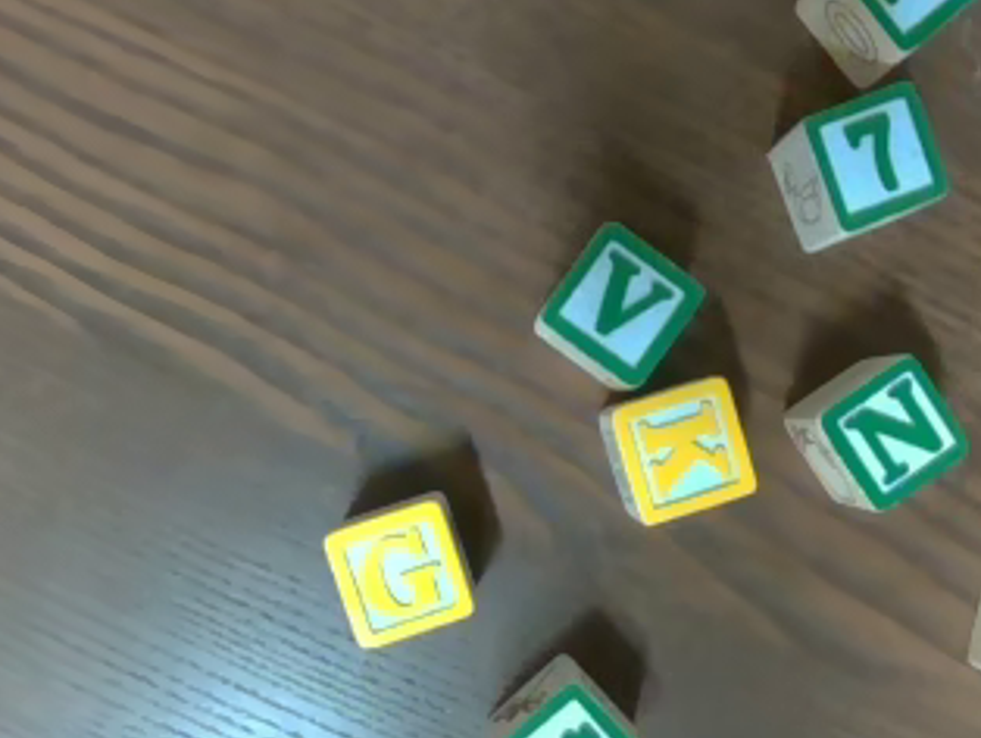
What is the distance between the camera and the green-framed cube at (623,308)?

Around 246 millimeters.

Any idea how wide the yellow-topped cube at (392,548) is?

Around 30 millimeters, I'd say.

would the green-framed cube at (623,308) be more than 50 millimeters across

No

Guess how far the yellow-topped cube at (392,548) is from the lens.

About 247 millimeters.

